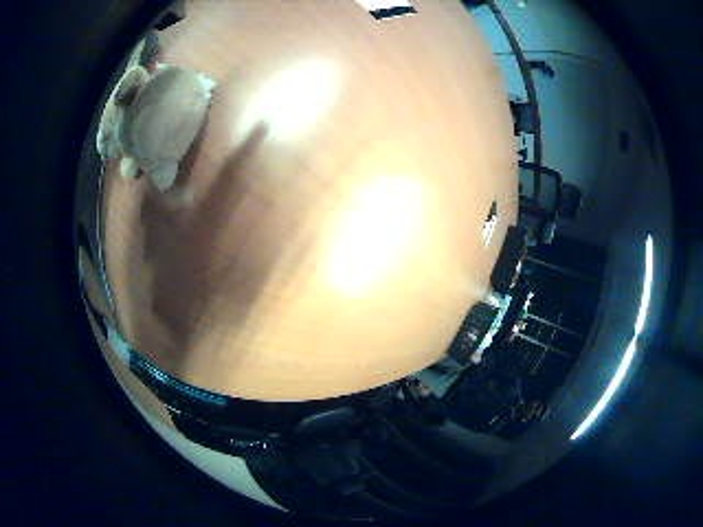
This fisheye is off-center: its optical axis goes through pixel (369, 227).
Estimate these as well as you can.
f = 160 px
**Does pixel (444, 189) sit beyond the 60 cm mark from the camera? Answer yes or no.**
No.

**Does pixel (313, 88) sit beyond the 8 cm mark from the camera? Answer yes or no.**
Yes.

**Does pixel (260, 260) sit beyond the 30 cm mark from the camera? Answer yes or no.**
No.

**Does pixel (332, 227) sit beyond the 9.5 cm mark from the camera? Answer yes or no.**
Yes.

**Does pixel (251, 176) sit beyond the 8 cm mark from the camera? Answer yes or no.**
Yes.

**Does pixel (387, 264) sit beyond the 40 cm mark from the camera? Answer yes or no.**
No.

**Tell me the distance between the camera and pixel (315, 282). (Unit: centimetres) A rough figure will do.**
18 cm.

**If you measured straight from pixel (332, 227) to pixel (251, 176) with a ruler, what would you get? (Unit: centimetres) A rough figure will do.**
10 cm.

